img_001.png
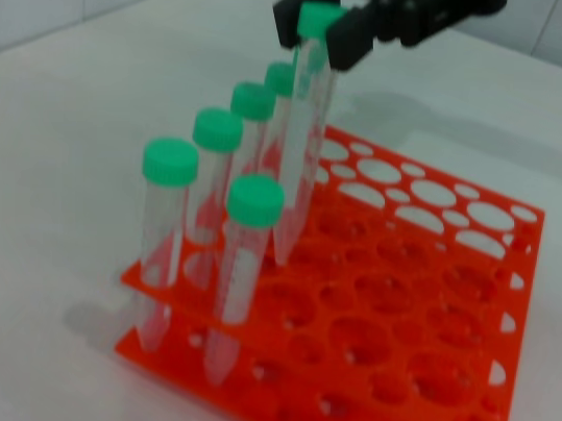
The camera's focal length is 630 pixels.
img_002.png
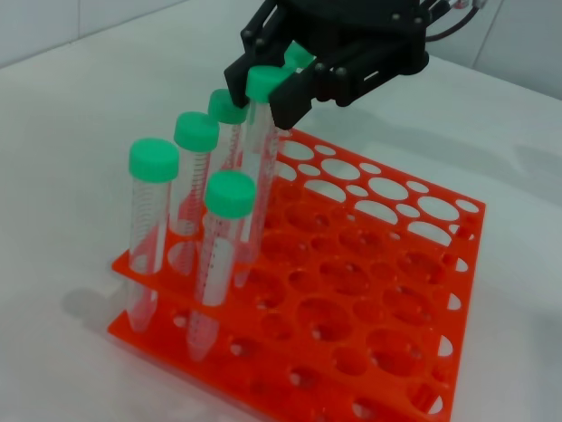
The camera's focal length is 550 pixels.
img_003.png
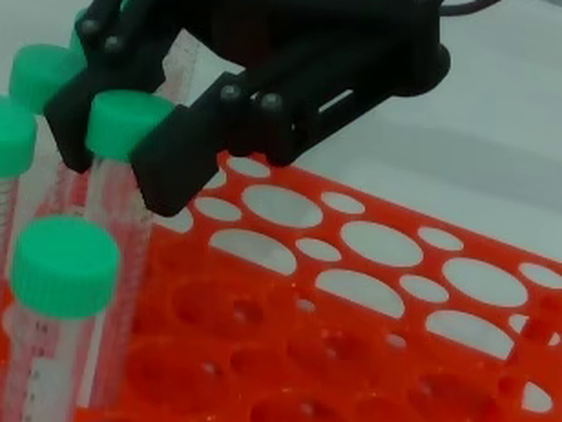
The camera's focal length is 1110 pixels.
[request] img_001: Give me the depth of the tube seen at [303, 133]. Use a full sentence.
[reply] The distance between the lens and the tube seen at [303, 133] is 30.0 centimeters.
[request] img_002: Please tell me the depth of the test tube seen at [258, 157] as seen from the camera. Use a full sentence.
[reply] Looking through the camera, the test tube seen at [258, 157] is about 27.2 centimeters away.
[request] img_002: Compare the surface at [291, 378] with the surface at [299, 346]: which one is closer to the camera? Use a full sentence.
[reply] Between the surface at [291, 378] and the surface at [299, 346], the one more in the foreground is the surface at [299, 346].
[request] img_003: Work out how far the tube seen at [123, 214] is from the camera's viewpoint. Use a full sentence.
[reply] The depth at the tube seen at [123, 214] is 26.7 centimeters.
